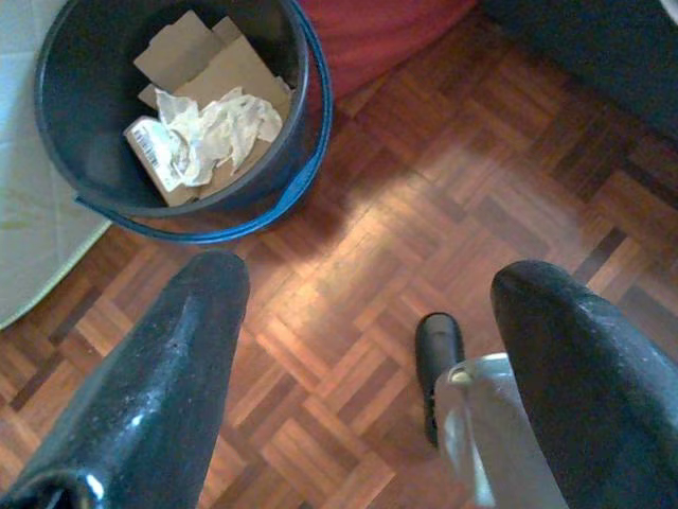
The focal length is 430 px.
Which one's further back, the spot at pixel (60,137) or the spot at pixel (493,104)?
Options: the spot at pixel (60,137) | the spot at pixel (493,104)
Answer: the spot at pixel (493,104)
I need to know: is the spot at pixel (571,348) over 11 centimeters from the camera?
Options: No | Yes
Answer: No
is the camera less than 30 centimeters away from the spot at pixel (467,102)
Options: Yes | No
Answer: No
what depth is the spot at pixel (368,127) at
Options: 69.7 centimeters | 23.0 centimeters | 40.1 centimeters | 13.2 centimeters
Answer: 69.7 centimeters
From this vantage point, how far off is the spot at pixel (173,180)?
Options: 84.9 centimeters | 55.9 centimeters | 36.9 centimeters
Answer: 55.9 centimeters
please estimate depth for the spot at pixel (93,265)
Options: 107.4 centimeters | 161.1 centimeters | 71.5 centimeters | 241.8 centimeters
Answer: 71.5 centimeters
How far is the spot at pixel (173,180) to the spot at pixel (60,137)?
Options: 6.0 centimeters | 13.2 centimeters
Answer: 13.2 centimeters
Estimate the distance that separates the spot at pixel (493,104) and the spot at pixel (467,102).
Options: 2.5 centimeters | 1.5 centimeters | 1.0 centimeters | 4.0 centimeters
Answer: 4.0 centimeters
